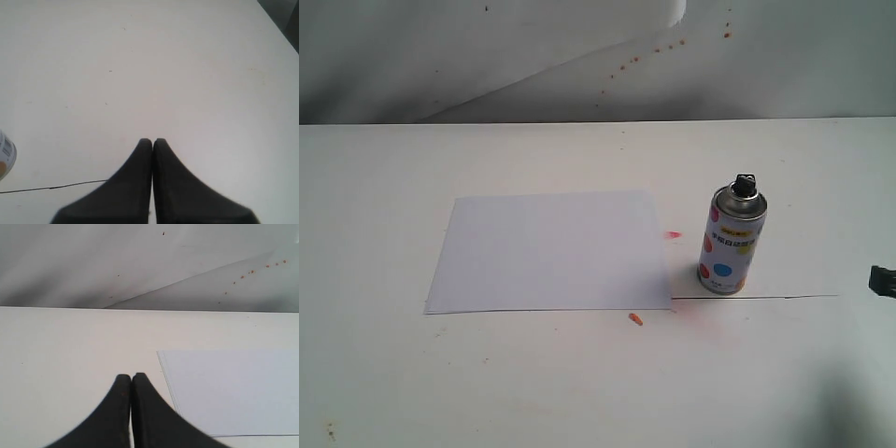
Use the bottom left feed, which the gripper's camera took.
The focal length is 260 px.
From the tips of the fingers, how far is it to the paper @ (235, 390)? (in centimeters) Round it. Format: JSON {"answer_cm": 38}
